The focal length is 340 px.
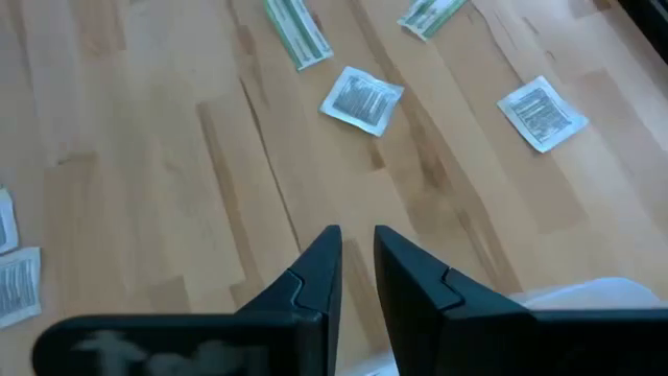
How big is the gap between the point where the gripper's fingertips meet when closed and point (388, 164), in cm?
17.5

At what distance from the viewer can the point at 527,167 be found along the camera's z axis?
274 millimetres

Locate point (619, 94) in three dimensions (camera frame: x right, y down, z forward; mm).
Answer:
(249, -79, 292)

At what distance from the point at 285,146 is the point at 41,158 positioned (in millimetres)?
204

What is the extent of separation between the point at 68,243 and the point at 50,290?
3.5 centimetres

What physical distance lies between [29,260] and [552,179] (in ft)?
1.35

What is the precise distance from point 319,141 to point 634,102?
272 mm

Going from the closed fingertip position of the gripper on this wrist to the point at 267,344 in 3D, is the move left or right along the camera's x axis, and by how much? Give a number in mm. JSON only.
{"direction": "left", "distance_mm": 17}

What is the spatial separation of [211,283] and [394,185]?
0.16 m

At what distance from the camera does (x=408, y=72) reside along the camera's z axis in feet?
0.99

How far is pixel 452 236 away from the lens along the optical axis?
0.26 m

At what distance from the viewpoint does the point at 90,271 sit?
0.25 metres

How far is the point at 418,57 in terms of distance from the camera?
0.30 meters

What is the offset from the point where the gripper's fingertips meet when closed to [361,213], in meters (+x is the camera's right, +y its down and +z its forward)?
(0.012, 0.003, 0.156)

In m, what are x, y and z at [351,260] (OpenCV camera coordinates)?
(0.014, 0.055, 0.255)

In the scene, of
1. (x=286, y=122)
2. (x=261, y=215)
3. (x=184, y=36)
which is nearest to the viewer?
(x=261, y=215)

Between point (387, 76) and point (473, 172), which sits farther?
point (387, 76)

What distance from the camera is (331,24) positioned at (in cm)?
31.6

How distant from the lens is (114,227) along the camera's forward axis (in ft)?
0.86

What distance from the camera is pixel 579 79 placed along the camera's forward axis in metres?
0.30

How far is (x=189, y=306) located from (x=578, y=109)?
353 millimetres

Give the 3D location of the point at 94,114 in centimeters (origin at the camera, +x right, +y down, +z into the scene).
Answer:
(-20.6, -6.2, 29.2)

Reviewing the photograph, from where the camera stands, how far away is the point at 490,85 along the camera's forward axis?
11.65 inches

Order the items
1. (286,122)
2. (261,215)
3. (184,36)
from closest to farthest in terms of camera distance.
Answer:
(261,215) < (286,122) < (184,36)

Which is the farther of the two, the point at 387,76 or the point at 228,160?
the point at 387,76

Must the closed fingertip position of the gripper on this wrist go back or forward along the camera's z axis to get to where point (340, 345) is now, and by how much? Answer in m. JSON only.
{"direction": "forward", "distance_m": 0.129}

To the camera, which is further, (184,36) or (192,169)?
(184,36)
